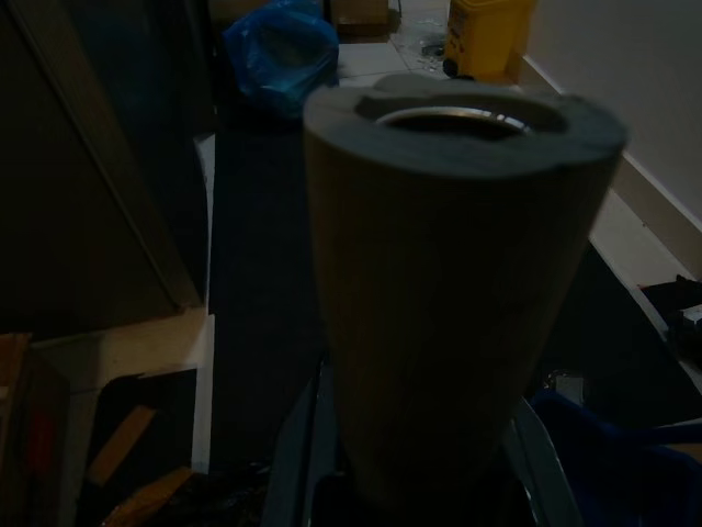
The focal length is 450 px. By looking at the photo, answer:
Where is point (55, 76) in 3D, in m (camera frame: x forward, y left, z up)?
(0.485, 0.330, 0.207)

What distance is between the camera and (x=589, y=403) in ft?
2.406

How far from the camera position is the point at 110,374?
0.768m

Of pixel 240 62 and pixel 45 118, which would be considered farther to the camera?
pixel 240 62

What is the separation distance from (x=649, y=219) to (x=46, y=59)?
3.596 ft

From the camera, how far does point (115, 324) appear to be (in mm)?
817

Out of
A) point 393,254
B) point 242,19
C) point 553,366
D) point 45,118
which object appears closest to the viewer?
point 393,254

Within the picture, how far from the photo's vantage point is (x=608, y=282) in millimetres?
882

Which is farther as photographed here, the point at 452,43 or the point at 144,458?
the point at 452,43

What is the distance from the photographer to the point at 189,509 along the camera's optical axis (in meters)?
0.615

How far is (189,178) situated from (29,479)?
56.3 cm

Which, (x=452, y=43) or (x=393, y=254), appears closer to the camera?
(x=393, y=254)

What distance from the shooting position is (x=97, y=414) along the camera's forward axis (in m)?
0.725

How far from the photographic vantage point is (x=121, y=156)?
57.8 centimetres

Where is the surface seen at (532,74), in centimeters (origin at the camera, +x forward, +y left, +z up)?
(127.2, -51.6, 54.9)

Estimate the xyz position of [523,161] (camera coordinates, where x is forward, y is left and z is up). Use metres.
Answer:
(0.046, -0.018, 0.011)

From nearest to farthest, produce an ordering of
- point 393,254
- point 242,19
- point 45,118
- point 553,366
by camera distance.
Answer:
point 393,254
point 45,118
point 553,366
point 242,19

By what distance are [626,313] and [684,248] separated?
204mm

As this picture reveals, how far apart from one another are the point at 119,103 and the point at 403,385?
0.633 m

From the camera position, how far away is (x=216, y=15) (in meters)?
1.168

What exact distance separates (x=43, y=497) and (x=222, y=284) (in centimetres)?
42.6

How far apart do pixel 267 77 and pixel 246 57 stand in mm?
70

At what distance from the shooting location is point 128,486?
0.656 metres
